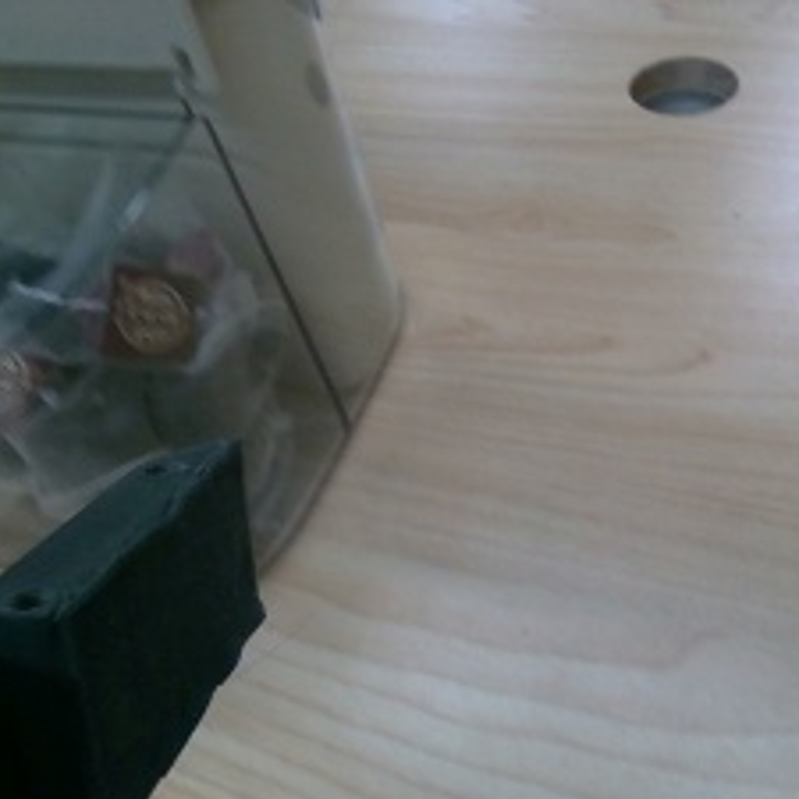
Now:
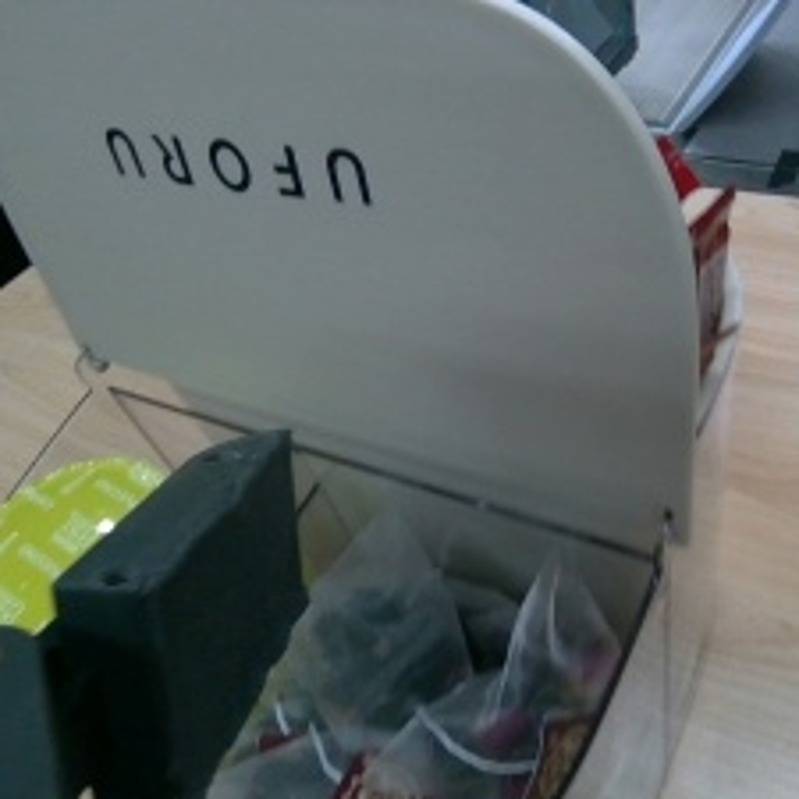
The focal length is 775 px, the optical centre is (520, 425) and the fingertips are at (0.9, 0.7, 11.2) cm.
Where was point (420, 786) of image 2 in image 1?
[18, 350]
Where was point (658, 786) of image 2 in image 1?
[338, 450]
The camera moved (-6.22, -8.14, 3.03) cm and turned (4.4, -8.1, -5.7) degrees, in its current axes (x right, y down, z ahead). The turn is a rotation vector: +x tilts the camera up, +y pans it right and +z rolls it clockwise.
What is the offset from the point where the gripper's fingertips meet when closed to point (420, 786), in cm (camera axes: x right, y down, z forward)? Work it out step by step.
Match in image 1: (18, 350)
Lens distortion: small
Corrected for the turn = (18, 350) rotated by (-4.4, 8.1, 5.7) degrees = (170, 373)
Disparity in y = 373 - 786 = -413 px
Pixels from centre = 373 - 425 = -52 px
Depth = (focal length · move down - pixels from centre · move ahead) / disparity = (775 · (-8.14) - (-52) · 3.03) / (-413) = (-6308.5 - (-157.56)) / (-413) = -6150.94 / (-413) = 14.9 cm
Right of the camera = (x - centre x) · depth / focal length = (420 - 520) · 14.9 / 775 = -1.9 cm
Down from the camera = (y - centre y) · depth / focal length = (786 - 425) · 14.9 / 775 = 6.9 cm
From the fingertips = (right, down, depth) - fingertips = (-1.9, 6.9, 14.9) - (0.9, 0.7, 11.2) = (-2.8, 6.2, 3.7) cm
Is that point where the fingertips would close? no
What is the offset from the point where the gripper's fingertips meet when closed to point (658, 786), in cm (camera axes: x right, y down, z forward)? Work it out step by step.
Match in image 1: (338, 450)
Lens distortion: small
Corrected for the turn = (338, 450) rotated by (-4.4, 8.1, 5.7) degrees = (445, 496)
Disparity in y = 496 - 786 = -290 px
Pixels from centre = 496 - 425 = 71 px
Depth = (focal length · move down - pixels from centre · move ahead) / disparity = (775 · (-8.14) - 71 · 3.03) / (-290) = (-6308.5 - 215.13) / (-290) = -6523.63 / (-290) = 22.5 cm
Right of the camera = (x - centre x) · depth / focal length = (658 - 520) · 22.5 / 775 = 4.0 cm
Down from the camera = (y - centre y) · depth / focal length = (786 - 425) · 22.5 / 775 = 10.5 cm
From the fingertips = (right, down, depth) - fingertips = (4.0, 10.5, 22.5) - (0.9, 0.7, 11.2) = (3.1, 9.8, 11.3) cm
Is that point where the fingertips would close? no
